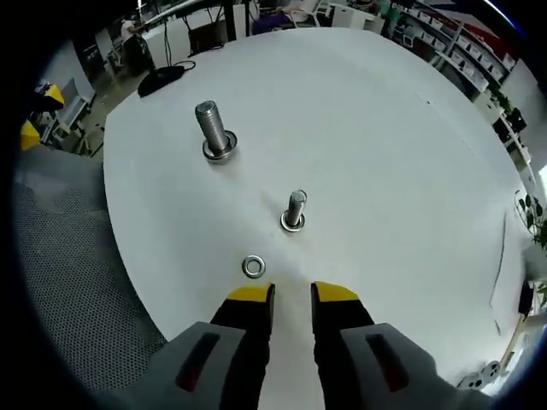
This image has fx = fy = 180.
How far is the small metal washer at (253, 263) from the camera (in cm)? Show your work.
Actual size: about 1.9 cm
Edges: (253, 255), (253, 278)
Size in pixels = 278 - 255 = 23 px
Distance = focal length * actual size / size in pixels = 180 * 1.9 / 23 = 14.9 cm
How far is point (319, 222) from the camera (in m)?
0.16
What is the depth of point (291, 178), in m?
0.17
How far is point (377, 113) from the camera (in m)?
0.22
